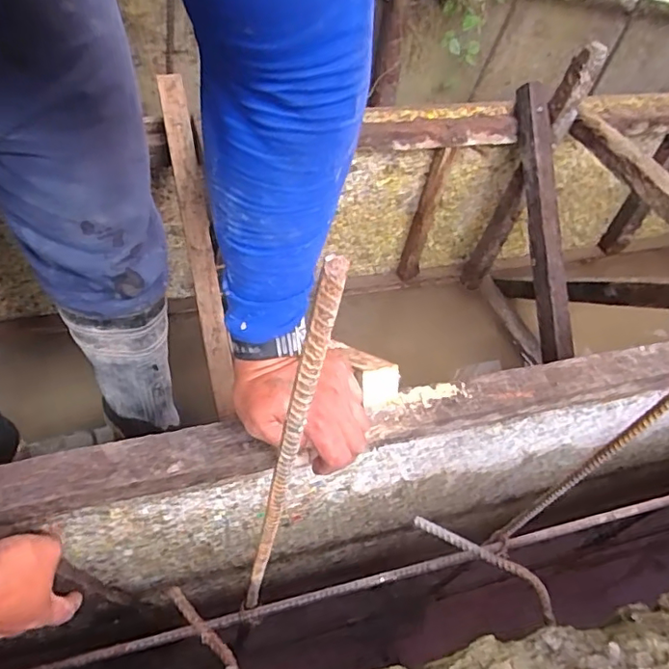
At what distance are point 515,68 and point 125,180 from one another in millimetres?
850

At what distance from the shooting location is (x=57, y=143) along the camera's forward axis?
1.684 feet

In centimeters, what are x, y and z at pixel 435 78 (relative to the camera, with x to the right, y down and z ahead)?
(19.3, -49.4, 108.2)

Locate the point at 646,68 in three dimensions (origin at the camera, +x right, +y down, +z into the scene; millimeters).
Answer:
(633, -541, 1165)

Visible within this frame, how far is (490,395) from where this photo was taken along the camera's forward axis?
0.606 meters

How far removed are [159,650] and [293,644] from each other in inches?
7.61

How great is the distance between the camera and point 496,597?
0.916 meters

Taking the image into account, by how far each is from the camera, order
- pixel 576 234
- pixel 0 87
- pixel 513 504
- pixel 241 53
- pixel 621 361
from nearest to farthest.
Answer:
pixel 241 53 → pixel 0 87 → pixel 621 361 → pixel 513 504 → pixel 576 234

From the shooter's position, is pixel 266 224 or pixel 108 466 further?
pixel 108 466

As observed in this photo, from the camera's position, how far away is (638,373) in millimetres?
651

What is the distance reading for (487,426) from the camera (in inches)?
24.84

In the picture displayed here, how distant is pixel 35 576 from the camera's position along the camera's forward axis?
1.373 ft

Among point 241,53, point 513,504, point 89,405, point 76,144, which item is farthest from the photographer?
point 89,405

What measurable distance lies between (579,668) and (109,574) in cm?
48.9

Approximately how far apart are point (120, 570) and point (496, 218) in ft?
3.197

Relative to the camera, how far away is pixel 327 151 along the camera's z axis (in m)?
0.374

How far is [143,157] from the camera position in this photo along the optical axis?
0.606 meters

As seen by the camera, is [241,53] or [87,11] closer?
[241,53]

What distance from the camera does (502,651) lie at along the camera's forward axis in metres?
0.452

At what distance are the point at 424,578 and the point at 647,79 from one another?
1.079 m

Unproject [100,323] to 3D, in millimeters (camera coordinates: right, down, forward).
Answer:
(-320, -15, 736)

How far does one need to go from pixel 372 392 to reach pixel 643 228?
48.02 inches

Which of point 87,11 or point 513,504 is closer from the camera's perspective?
point 87,11
